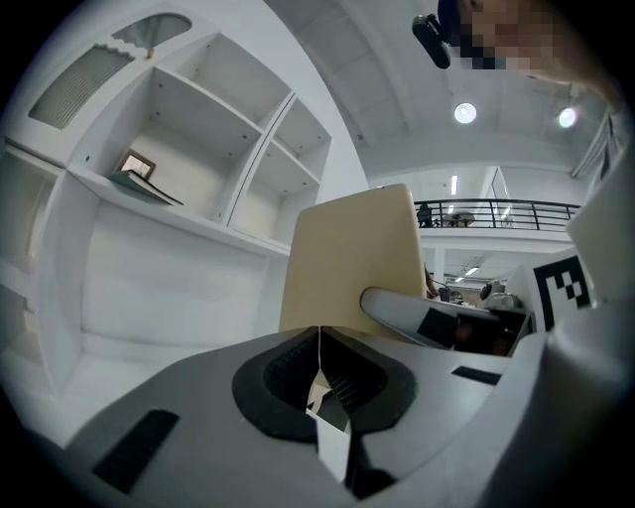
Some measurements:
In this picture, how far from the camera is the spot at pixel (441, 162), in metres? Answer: around 3.197 metres
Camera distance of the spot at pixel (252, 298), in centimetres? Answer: around 61.2 centimetres
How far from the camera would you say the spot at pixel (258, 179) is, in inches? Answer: around 23.4 inches
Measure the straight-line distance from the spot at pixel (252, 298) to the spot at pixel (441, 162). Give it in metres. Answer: around 5.411 metres
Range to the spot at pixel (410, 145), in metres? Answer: around 3.438 metres
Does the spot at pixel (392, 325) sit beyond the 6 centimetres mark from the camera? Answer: yes
